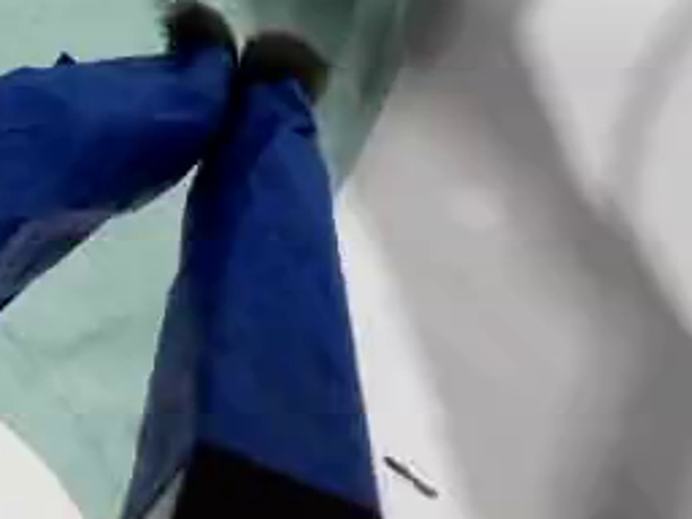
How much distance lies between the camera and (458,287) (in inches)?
12.94

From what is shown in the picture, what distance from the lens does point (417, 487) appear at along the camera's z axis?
0.345 meters

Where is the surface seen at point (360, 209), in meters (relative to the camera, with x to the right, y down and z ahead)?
(0.004, -0.013, 0.333)

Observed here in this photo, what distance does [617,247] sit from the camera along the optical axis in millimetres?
312

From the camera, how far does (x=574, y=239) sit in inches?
12.41

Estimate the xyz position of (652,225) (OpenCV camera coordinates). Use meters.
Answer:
(0.068, -0.008, 0.307)

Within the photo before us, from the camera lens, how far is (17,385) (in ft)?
1.228

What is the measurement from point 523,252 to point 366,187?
0.041 meters

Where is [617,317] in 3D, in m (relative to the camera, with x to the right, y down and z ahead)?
(0.062, 0.013, 0.316)

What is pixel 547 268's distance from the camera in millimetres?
319

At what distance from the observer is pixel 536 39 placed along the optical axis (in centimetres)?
30.5

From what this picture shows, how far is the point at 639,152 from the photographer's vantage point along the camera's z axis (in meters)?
0.304

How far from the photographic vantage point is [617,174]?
0.307m
